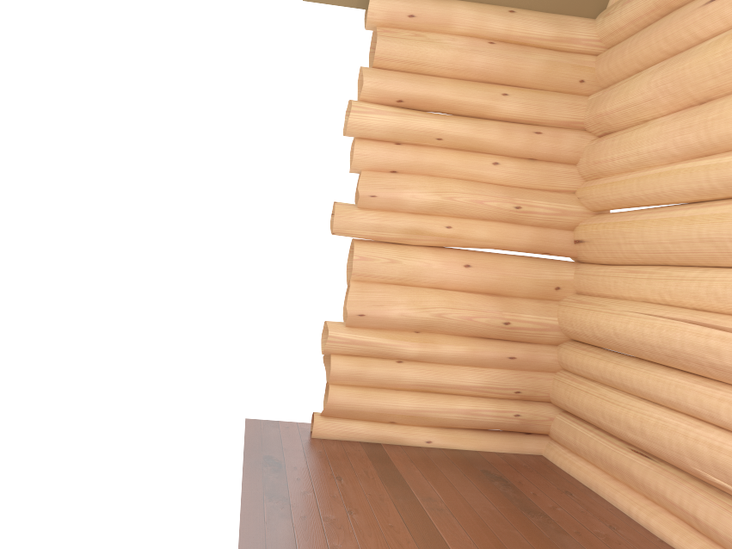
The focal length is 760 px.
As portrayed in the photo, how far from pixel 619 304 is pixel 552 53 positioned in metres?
2.64

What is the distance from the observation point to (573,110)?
7578 millimetres

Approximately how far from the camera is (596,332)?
674 centimetres

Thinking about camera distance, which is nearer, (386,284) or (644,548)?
(644,548)

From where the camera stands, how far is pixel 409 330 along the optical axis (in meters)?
7.53

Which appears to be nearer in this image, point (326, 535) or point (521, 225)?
point (326, 535)

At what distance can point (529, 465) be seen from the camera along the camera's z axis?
721cm

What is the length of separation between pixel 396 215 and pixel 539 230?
1.47 meters

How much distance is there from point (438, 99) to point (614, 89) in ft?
5.32

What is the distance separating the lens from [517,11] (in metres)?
7.51

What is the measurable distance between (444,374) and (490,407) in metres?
0.57

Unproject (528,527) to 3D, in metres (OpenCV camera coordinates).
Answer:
(1.14, 1.78, 5.42)

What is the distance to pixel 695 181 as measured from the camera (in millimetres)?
5648

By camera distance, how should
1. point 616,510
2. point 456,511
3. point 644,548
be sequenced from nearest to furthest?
1. point 644,548
2. point 456,511
3. point 616,510

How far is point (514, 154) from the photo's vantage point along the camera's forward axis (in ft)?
24.7

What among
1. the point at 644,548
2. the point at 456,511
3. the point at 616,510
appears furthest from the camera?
the point at 616,510

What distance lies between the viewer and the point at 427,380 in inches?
297

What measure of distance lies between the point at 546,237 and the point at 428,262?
1.24 meters

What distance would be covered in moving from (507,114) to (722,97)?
7.61 feet

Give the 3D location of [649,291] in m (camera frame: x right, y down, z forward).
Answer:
(2.30, 0.14, 6.26)

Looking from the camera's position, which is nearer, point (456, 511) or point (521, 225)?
point (456, 511)

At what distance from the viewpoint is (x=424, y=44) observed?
7.33 metres

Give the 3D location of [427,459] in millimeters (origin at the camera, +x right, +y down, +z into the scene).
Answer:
(571, 1700, 7069)
